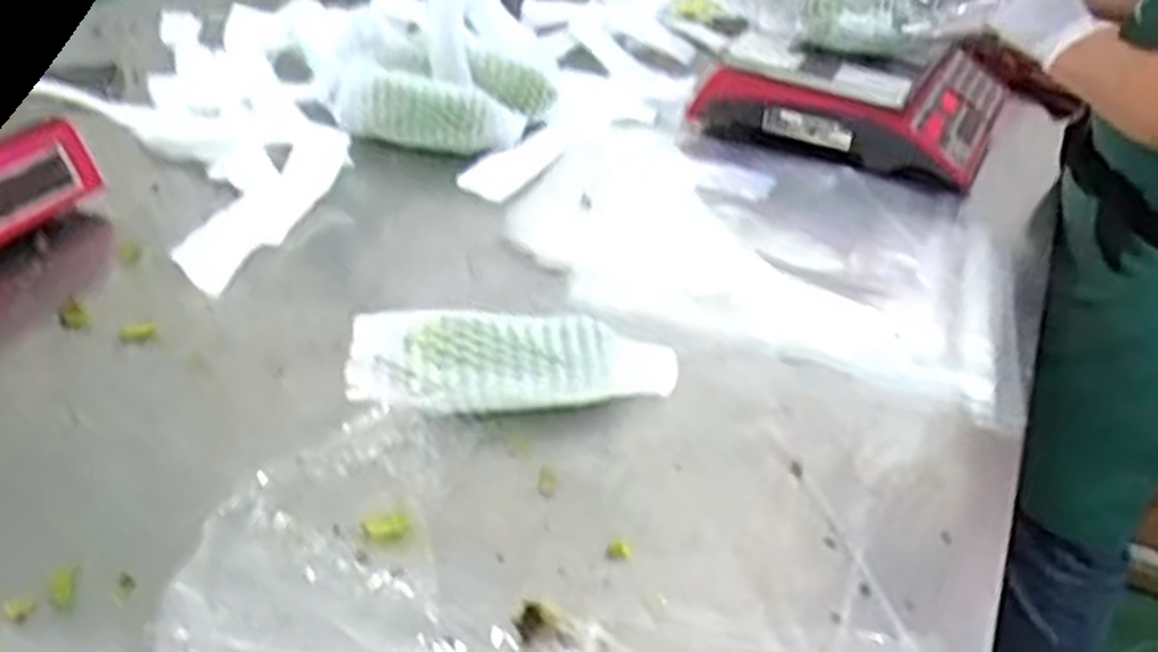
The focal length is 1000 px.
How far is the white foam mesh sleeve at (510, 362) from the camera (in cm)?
77.2
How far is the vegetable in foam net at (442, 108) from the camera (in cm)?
112.4
